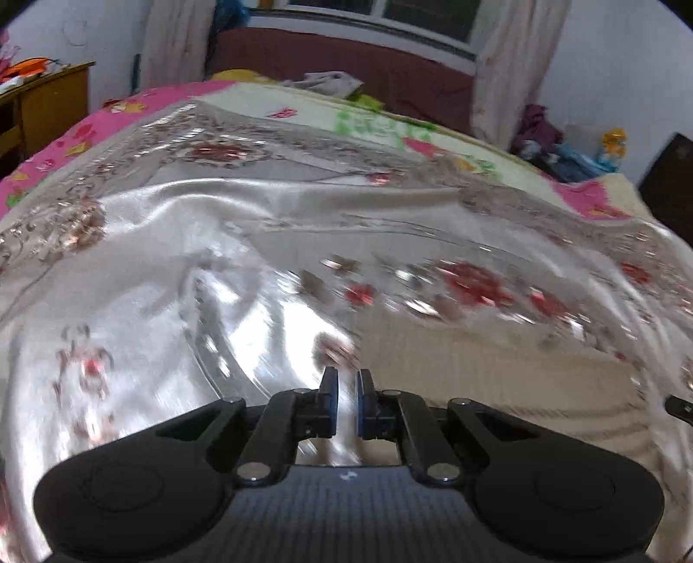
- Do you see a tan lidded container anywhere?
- No
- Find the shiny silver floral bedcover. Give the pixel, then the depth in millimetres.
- (217, 243), 288mm
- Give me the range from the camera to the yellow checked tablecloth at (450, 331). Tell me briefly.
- I don't see the yellow checked tablecloth anywhere in the frame.
